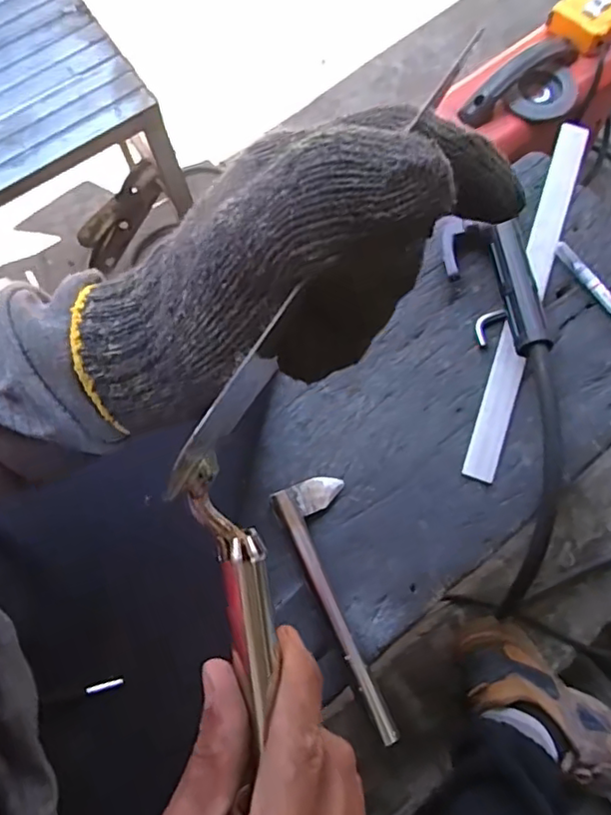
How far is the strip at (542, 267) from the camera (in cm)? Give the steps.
Edges: (576, 126), (476, 480)
Actual size ≈ 32.9 cm
Apparent size = √((576 − 476)² + (480 − 126)²) = 368 px
Focal length ≈ 600 px
Depth = focal length × actual size / apparent size = 600 × 32.9 / 368 = 53.6 cm
